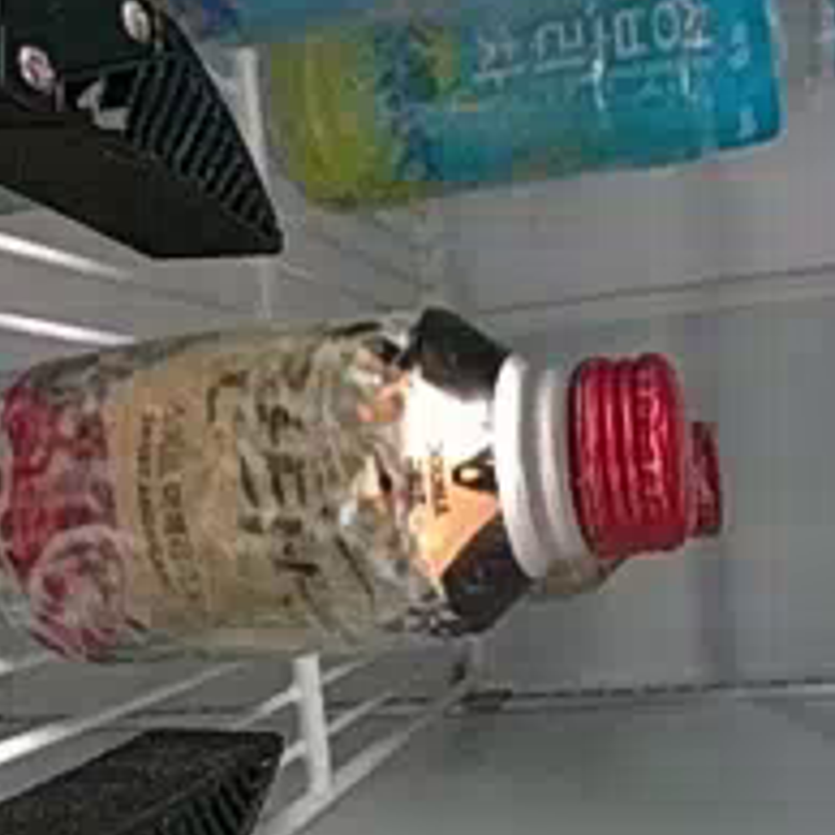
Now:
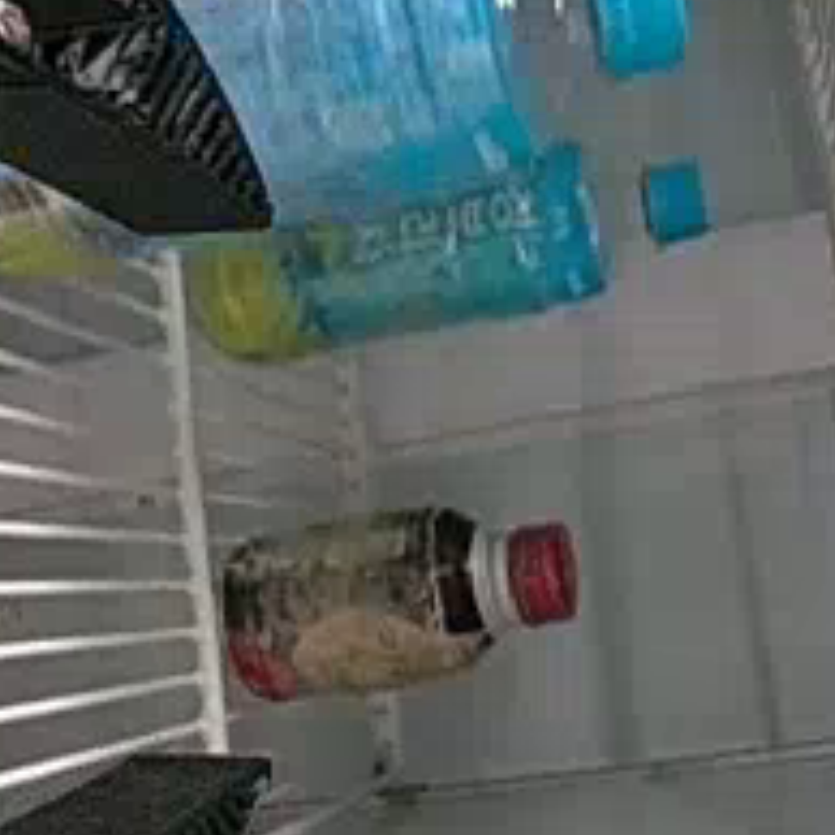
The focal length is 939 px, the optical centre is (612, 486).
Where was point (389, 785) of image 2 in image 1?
[473, 690]
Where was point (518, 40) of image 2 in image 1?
out of view
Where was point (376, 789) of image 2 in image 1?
[462, 695]
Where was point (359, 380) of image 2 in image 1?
[446, 239]
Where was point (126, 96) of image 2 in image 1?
moved
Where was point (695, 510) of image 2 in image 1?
[821, 404]
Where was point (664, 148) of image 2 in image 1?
out of view
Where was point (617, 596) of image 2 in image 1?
[727, 496]
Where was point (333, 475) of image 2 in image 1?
hidden
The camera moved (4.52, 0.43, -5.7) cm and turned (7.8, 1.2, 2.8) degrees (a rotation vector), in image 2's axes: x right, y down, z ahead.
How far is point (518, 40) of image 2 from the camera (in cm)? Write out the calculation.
Same point in image 1: out of view, so can't triangulate
Estimated depth ≈ 23.2 cm
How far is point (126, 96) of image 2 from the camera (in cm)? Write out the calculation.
Same point in image 1: it moved, so can't triangulate
Estimated depth ≈ 13.1 cm
